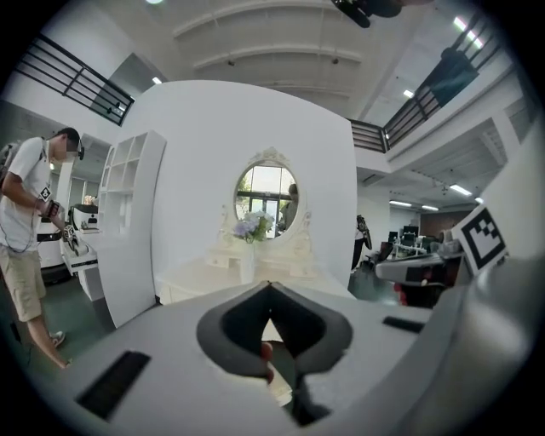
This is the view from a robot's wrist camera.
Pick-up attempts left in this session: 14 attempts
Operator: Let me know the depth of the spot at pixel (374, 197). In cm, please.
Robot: 348.9 centimeters
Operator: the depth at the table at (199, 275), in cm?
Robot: 60.4 centimeters
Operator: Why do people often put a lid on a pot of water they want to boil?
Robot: The lid keeps heat in, so the water boils sooner.
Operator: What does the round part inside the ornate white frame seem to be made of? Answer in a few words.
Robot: Reflective mirror glass
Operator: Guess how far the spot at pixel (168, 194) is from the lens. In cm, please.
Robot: 103.1 centimeters
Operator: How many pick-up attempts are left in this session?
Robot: There are 14 attempts left in this session.
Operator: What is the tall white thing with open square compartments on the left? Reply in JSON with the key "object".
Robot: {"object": "shelf"}
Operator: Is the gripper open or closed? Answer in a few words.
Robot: Tips together, so closed
